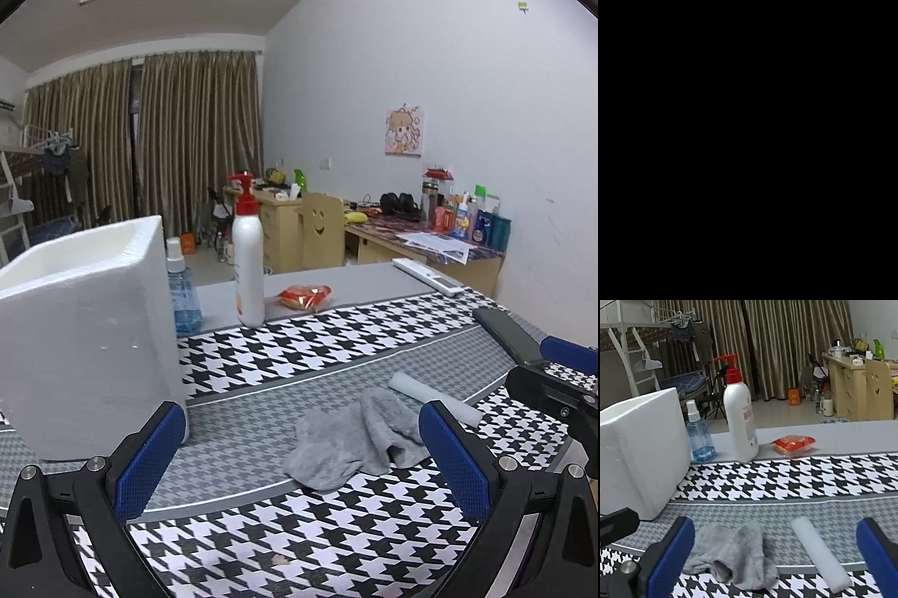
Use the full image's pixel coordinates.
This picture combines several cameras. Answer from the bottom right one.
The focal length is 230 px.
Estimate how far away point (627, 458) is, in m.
0.25
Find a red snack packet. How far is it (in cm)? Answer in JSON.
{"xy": [793, 444], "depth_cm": 41.3}
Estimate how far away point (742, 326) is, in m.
3.25
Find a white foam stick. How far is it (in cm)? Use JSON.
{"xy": [821, 553], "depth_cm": 21.2}
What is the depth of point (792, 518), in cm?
27.7
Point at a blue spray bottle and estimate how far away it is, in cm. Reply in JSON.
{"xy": [698, 435], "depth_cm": 42.5}
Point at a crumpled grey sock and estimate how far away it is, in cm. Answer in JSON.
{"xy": [732, 551], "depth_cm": 20.9}
